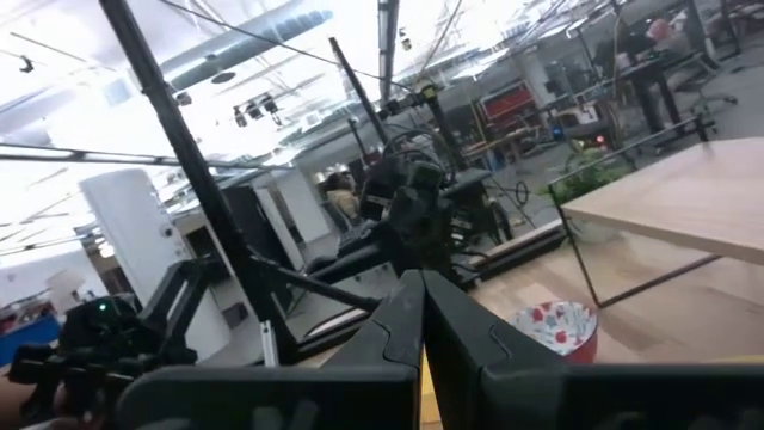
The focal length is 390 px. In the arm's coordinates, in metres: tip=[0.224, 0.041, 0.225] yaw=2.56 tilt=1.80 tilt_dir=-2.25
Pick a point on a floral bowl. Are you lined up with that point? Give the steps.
Floral bowl: at (560, 325)
Spot straight below the gripper: below the image
Error right in the image ≈ 0.131 m
Error up in the image ≈ 0.333 m
Image right, in the arm's axes = (cos(yaw), sin(yaw)) = (cos(2.56), sin(2.56)) = (-0.836, 0.549)
Image up, in the arm's axes = (-sin(yaw), cos(yaw)) = (-0.549, -0.836)
Move = error right × image right + error up × image up = 0.131 × (-0.836, 0.549) + 0.333 × (-0.549, -0.836) = (-0.292, -0.206) m
Goal = tip + move = (0.224, 0.041) + (-0.292, -0.206) = (-0.068, -0.165) m
Length of the move = √((-0.292)² + (-0.206)²) = 0.357 m
Lined up (within 0.02 m)? 0.357 ≥ 0.02, so no
